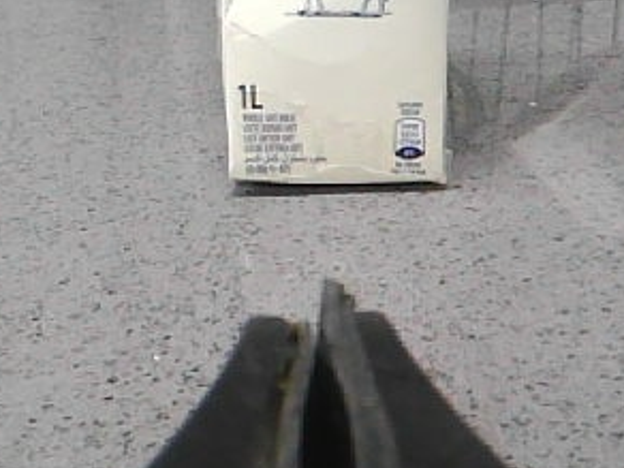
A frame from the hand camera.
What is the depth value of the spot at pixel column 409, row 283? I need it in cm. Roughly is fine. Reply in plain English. Along the camera's viewing axis, the spot at pixel column 409, row 283 is 31 cm out.
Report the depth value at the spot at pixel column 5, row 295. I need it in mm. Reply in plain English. The spot at pixel column 5, row 295 sits 312 mm from the camera.
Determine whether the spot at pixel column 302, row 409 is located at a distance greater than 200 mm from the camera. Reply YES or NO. NO
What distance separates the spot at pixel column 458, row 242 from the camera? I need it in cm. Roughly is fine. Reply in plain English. The spot at pixel column 458, row 242 lies at roughly 32 cm from the camera.
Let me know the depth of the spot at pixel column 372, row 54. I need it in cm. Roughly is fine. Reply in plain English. The camera sees the spot at pixel column 372, row 54 at a depth of 33 cm.
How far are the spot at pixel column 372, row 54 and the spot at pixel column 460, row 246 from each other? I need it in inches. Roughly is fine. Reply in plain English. As the crow flies, the spot at pixel column 372, row 54 to the spot at pixel column 460, row 246 is 3 in.
